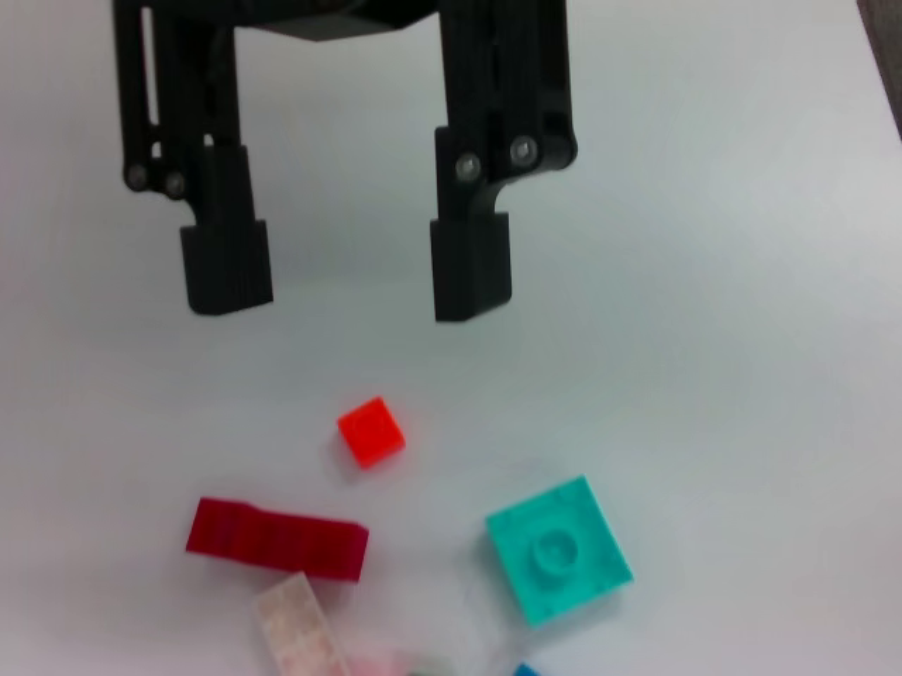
To reach the small red cube at (374,437) starting at the teal square block at (561,556), which would be the wrong way to move in the image, right or left?
Right
If the teal square block at (561,556) were stacked directly on top of the dark red long block at (320,548), which way would the teal square block at (561,556) have to shift sideways in the image: left or right?
Left
In top-left-origin pixel coordinates, is the y of the small red cube at (374,437) minus the y of the teal square block at (561,556) negative or positive?
Negative
Which should you avoid if you want the smaller object, the teal square block at (561,556) or the small red cube at (374,437)?
The teal square block
